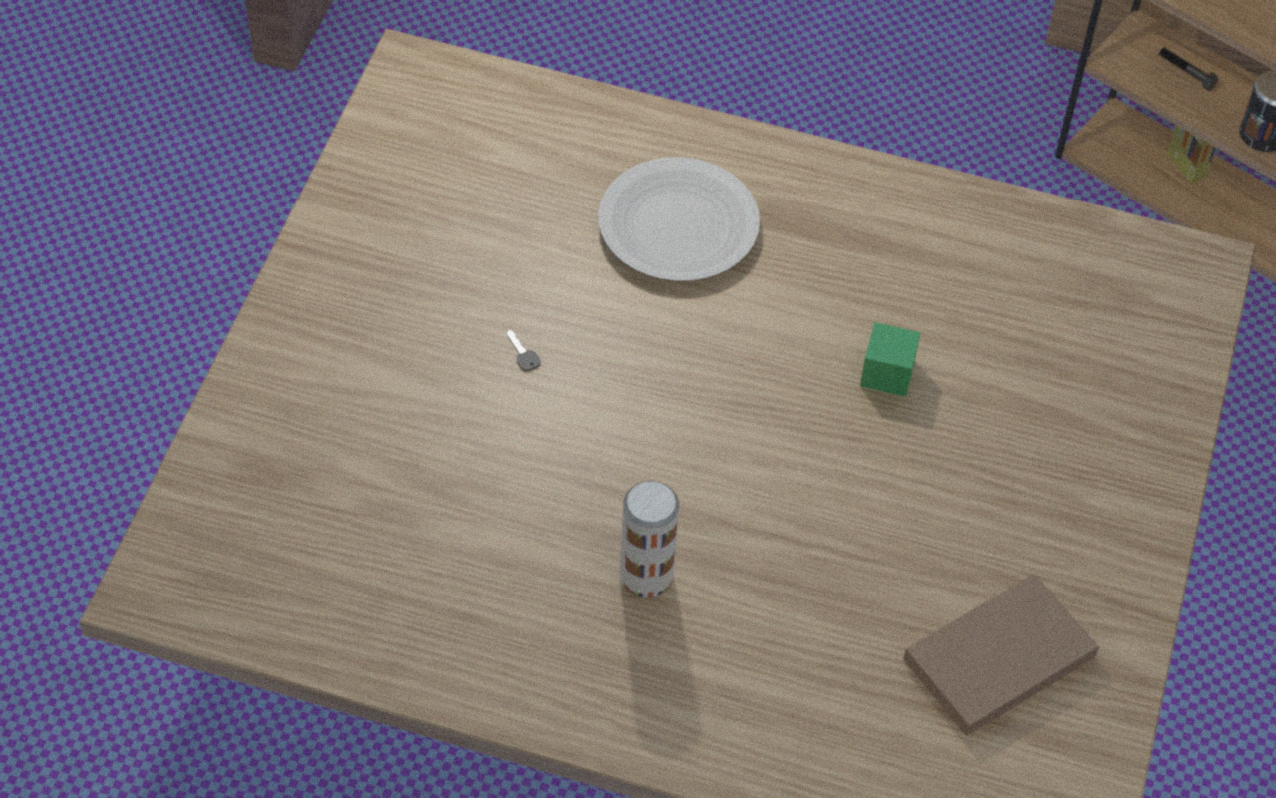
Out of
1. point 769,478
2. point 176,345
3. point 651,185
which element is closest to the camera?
point 769,478

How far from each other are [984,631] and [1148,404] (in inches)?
13.92

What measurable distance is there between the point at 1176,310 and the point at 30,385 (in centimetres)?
182.1

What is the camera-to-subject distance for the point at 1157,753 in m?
3.355

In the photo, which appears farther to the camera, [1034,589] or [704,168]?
[704,168]

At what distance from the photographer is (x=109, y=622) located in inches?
92.57

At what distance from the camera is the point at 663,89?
4.055 m

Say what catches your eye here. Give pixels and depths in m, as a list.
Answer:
- can [649,538]: 2.295 m
- block [890,359]: 2.505 m

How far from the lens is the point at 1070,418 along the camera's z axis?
253.0cm

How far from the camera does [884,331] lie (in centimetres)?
252.6

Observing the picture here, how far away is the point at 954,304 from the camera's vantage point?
8.574 feet

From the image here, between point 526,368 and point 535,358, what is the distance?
1.6 cm

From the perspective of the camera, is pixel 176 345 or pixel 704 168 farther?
pixel 176 345

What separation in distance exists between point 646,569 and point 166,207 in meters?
1.770

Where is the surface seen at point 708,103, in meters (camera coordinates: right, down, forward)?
(0.117, -0.490, 4.039)

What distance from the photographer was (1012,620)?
2.358m

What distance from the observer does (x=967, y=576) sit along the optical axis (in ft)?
7.917

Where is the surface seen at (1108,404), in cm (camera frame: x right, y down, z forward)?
(49.0, 0.6, 254.2)
